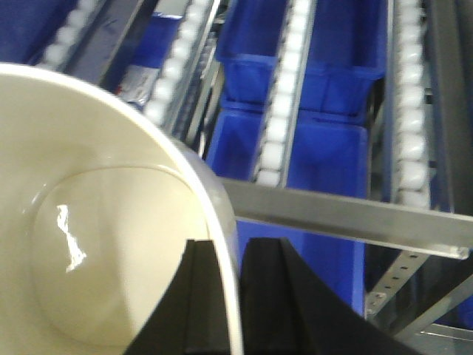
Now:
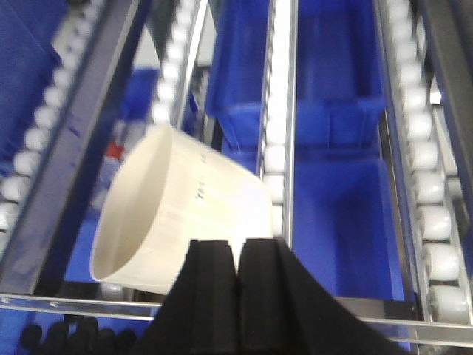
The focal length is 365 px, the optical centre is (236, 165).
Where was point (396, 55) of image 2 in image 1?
[402, 29]
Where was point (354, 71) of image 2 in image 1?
[353, 44]
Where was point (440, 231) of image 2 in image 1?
[414, 182]
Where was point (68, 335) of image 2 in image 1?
hidden
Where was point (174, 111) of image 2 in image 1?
[192, 49]
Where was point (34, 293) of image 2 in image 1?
hidden
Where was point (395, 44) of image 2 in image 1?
[403, 19]
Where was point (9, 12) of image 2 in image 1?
out of view
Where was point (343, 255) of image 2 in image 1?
hidden
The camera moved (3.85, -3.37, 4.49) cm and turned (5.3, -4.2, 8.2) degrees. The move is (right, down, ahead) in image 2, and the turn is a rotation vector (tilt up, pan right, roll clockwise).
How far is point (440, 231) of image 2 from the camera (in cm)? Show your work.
In image 1: (414, 182)
Lens distortion: small
Without the rotation = (414, 182) rotated by (-5.3, 4.2, -8.2) degrees = (453, 189)
Shift in y = 189 - 231 = -42 px
Pixels from centre = 189 - 165 = 24 px
Depth = (focal length × move down - pixels from centre × move ahead) / shift = (365 × (-3.37) - 24 × 4.49) / (-42) = (-1230.05 - 107.76) / (-42) = -1337.81 / (-42) = 31.9 cm
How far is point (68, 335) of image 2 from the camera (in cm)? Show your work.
In image 1: hidden, so can't triangulate
Depth ≈ 80.8 cm
